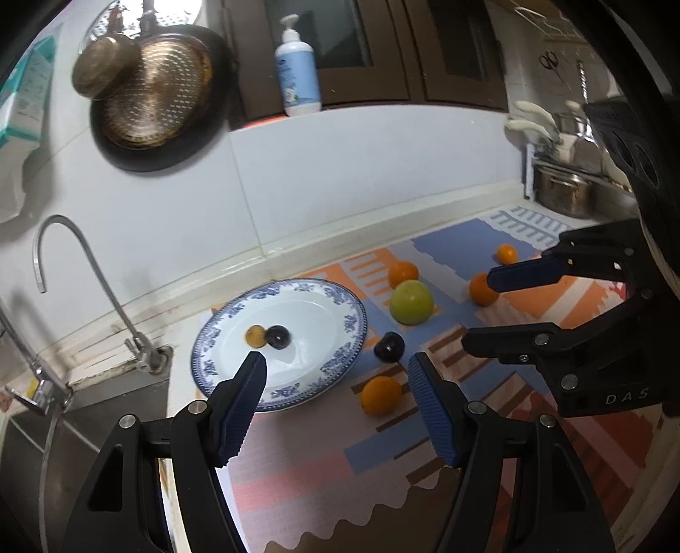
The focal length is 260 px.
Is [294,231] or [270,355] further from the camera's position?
[294,231]

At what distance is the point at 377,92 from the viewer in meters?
0.397

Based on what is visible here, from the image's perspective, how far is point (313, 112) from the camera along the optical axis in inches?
13.12

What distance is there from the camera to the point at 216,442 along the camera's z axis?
6.2cm

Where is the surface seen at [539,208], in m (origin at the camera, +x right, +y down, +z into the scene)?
(0.532, -0.212, 0.514)

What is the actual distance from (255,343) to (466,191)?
51.8cm

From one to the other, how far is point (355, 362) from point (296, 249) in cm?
22.9

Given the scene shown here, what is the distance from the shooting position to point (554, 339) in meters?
0.078

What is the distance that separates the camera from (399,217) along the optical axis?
0.452 m

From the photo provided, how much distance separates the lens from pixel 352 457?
0.561ft

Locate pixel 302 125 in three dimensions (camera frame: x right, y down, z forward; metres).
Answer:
(-0.051, -0.240, 0.328)

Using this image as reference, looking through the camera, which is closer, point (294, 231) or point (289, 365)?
point (289, 365)

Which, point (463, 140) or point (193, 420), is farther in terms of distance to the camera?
point (463, 140)

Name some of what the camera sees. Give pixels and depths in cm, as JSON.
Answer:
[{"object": "plate", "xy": [340, 315], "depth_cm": 30.6}]

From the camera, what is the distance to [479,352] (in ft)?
0.389

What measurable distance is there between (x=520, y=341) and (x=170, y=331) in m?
0.436

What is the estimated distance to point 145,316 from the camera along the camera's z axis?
1.139ft

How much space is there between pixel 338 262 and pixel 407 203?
17.7cm
